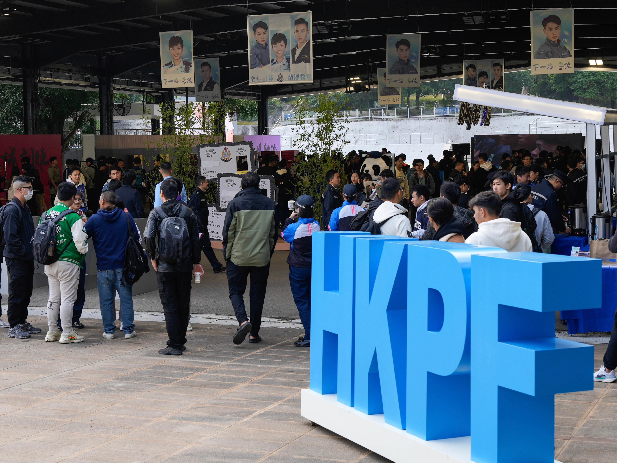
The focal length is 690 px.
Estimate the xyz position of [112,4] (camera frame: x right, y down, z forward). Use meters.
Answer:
(-4.28, -4.96, 15.05)

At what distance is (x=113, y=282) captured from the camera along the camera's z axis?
22.1 ft

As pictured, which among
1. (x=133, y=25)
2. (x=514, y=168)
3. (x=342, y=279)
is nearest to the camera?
(x=342, y=279)

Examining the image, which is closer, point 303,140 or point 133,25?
point 303,140

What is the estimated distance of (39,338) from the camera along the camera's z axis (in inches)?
270

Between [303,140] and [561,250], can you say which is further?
[303,140]

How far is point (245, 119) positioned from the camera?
44601mm

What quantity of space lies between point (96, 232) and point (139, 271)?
55 cm

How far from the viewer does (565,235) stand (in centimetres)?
757

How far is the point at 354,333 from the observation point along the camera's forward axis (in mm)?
3859

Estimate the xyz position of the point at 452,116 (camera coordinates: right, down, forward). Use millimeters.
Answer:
(9590, -7629, 45827)

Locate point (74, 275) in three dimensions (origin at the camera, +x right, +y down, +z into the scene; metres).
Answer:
(-2.20, 0.42, 6.49)

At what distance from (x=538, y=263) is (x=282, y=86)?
29.1 meters

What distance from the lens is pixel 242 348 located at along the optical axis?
6.35 meters

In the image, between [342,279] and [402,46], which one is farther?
[402,46]

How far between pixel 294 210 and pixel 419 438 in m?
3.71

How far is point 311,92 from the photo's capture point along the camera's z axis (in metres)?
30.0

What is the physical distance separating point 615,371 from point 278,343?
2.92 metres

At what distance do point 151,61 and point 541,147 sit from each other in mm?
13272

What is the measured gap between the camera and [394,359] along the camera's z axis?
3.50 metres

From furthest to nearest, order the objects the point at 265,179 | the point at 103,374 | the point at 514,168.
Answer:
the point at 514,168 > the point at 265,179 > the point at 103,374

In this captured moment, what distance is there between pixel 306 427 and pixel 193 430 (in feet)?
2.24

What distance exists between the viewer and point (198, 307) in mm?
8182
